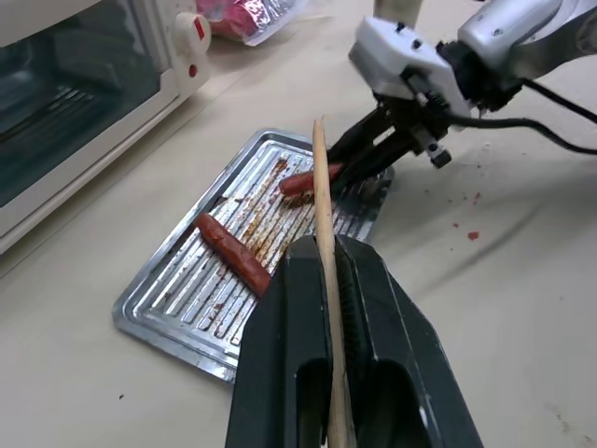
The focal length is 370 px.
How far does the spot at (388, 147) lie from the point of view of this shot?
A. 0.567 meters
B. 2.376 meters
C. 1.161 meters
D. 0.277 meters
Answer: D.
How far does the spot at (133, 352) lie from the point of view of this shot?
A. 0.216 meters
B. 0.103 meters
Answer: A.
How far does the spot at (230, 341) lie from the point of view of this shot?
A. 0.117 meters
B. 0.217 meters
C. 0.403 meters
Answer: B.
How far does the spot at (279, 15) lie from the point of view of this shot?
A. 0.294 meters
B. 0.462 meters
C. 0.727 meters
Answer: B.
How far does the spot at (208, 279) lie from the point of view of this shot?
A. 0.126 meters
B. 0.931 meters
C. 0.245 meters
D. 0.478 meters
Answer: C.
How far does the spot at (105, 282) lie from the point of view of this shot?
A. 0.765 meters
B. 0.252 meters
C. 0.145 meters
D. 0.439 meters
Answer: B.
